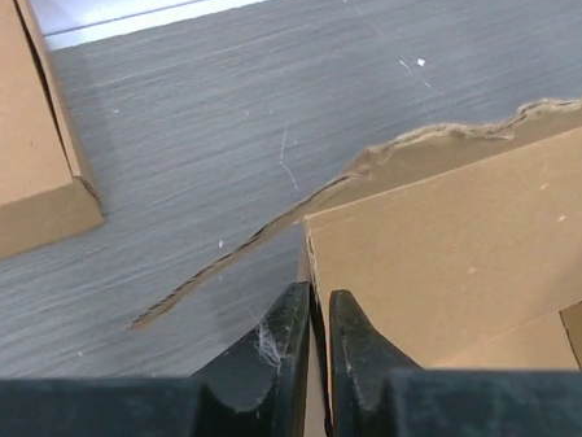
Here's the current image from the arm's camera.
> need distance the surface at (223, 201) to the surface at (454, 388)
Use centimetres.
39.7
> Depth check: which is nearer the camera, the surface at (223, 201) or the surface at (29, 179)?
surface at (29, 179)
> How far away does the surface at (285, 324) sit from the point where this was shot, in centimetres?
11.0
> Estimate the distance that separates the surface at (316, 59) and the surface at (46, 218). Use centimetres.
26.9
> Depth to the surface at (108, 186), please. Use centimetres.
41.9
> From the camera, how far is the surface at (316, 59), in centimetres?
47.6
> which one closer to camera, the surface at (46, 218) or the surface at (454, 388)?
surface at (454, 388)
